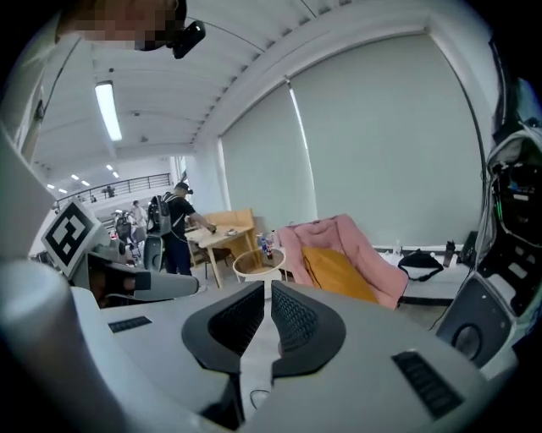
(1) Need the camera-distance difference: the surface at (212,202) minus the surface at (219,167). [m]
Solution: It's 0.37 m deeper.
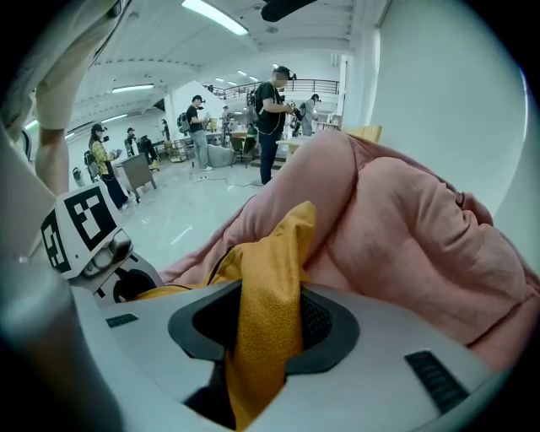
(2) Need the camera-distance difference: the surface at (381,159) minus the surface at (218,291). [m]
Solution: It's 0.09 m deeper.
